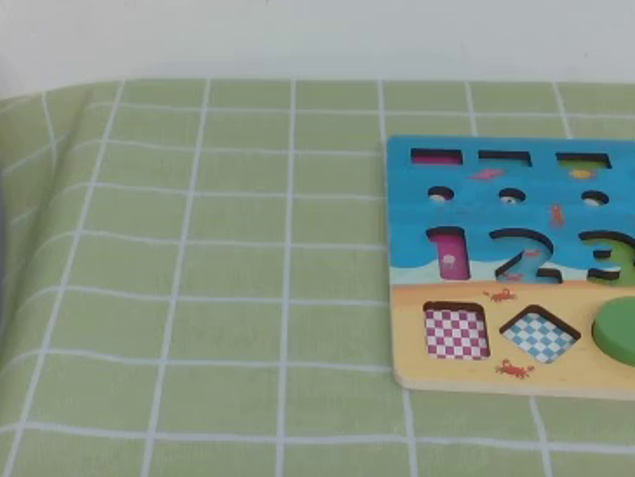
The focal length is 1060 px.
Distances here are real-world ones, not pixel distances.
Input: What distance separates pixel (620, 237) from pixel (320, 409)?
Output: 17.0 centimetres.
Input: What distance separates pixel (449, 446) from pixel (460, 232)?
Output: 12.8 centimetres.
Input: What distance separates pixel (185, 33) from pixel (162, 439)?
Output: 28.8 centimetres.
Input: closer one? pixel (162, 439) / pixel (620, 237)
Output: Pixel (162, 439).
